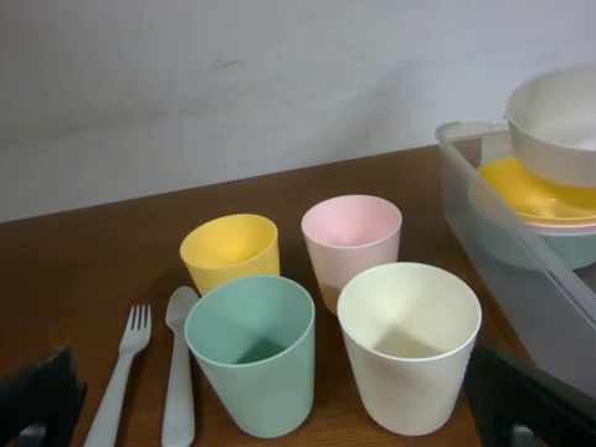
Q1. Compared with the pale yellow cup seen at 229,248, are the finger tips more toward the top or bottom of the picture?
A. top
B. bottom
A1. B. bottom

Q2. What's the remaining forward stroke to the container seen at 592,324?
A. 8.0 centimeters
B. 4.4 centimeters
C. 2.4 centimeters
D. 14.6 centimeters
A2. A. 8.0 centimeters

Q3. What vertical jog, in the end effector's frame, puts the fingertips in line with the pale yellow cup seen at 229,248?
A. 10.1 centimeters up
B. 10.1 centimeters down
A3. B. 10.1 centimeters down

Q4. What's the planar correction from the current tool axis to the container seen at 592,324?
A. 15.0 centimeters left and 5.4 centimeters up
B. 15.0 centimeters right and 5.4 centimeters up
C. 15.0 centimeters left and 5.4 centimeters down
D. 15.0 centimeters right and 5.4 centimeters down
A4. D. 15.0 centimeters right and 5.4 centimeters down

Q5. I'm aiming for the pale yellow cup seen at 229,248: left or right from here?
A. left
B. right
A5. A. left

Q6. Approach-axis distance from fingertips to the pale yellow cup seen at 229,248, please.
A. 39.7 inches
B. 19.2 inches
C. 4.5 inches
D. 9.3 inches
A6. D. 9.3 inches

